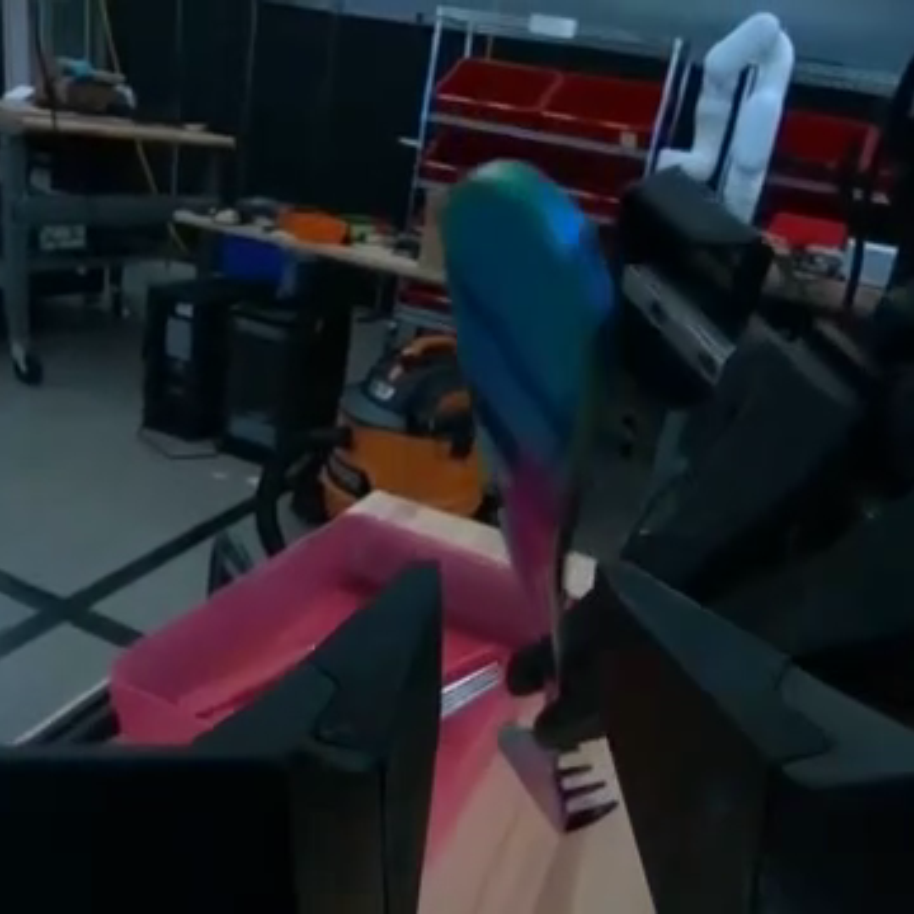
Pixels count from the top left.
To line the gripper up with the silver tines seen at column 562, row 778, it needs to move 1.0 centimetres right.
Looking down the gripper's axis, the fingertips are behind the silver tines seen at column 562, row 778 by 3.7 centimetres.
Relative to where the jaws point in the wrist view, the silver tines seen at column 562, row 778 is 6.0 centimetres down.
